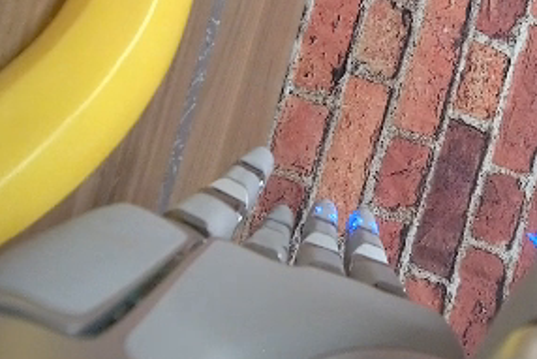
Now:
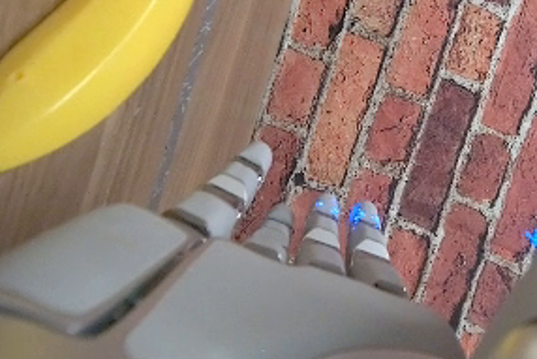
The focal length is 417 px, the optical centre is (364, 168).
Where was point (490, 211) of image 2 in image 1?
[507, 254]
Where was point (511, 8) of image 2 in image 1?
[517, 44]
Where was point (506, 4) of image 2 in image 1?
[511, 40]
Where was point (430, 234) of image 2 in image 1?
[446, 281]
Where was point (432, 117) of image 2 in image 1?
[442, 158]
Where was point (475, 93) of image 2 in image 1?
[485, 131]
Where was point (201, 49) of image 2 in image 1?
[193, 104]
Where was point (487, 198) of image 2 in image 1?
[503, 240]
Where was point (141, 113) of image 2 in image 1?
[122, 181]
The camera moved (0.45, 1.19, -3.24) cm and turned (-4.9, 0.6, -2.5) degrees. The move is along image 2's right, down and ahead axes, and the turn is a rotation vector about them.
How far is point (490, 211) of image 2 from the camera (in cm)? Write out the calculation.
Match in image 1: (507, 254)
Lens distortion: small, but non-square pixels can throw off triangulation
Estimated depth ~ 57.5 cm
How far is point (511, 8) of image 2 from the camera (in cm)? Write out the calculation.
Match in image 1: (517, 44)
Lens distortion: small, but non-square pixels can throw off triangulation
Estimated depth ~ 56.5 cm
